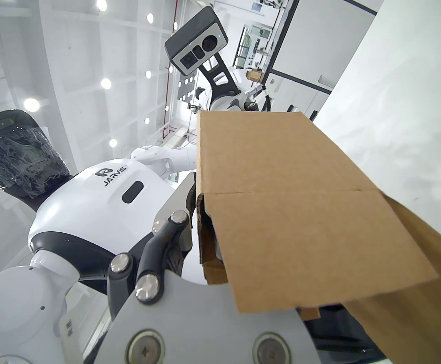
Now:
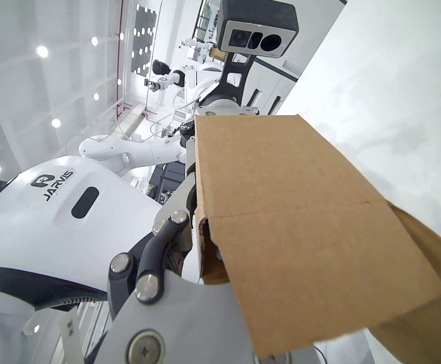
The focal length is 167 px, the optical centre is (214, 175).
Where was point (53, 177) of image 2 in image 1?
[111, 170]
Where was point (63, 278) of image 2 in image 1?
[107, 250]
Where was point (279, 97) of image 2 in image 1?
[315, 111]
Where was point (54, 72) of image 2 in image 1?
[115, 100]
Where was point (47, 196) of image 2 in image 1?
[106, 183]
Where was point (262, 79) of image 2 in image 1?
[296, 95]
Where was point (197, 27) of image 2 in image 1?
[237, 56]
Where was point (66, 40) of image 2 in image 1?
[126, 74]
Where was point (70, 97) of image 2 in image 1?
[127, 121]
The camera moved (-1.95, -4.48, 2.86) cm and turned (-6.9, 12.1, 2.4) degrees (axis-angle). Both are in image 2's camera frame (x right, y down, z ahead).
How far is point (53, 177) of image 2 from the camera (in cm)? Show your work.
Same point in image 1: (111, 170)
Lens distortion: too large to triangulate
Estimated depth: about 28.4 cm
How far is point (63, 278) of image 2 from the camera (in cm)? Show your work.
Same point in image 1: (107, 250)
Lens distortion: too large to triangulate
Estimated depth: about 24.0 cm
